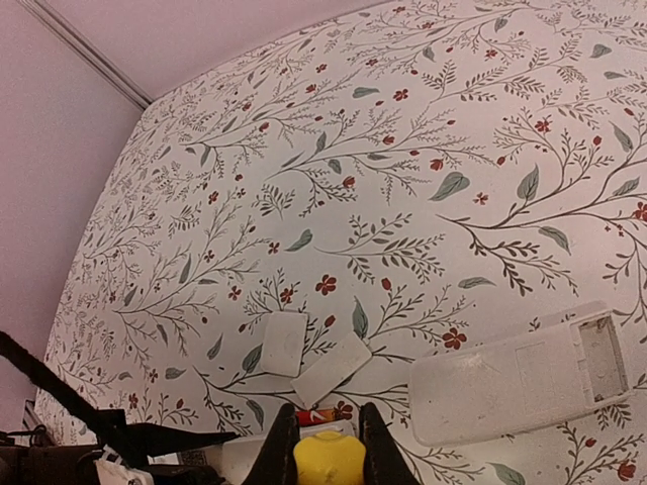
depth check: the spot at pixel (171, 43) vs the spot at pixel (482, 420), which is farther The spot at pixel (171, 43) is the farther one.
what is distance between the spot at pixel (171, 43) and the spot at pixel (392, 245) Around 63.0 centimeters.
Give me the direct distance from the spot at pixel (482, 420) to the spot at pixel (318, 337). That's roughly 12.9 centimeters.
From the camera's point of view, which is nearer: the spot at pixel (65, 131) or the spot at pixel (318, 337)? The spot at pixel (318, 337) is nearer.
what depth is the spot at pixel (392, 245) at 25.1 centimeters.
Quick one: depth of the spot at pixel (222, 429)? Somewhere near 24.5 centimeters.
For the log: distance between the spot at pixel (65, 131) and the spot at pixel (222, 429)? Looks like 68.7 centimeters.
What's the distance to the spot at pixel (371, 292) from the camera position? Estimated at 24.2 centimeters.
